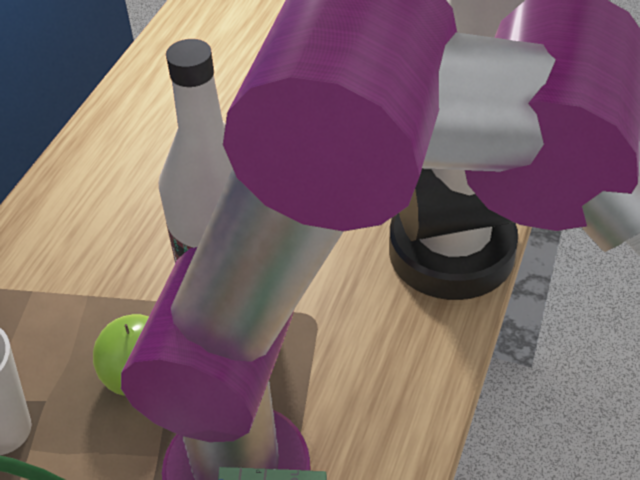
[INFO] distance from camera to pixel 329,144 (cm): 39.9
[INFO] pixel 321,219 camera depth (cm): 43.4
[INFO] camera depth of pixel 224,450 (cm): 65.4
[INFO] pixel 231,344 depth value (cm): 55.6
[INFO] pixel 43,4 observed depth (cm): 134.2
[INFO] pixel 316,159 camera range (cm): 40.8
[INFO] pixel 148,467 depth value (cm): 77.1
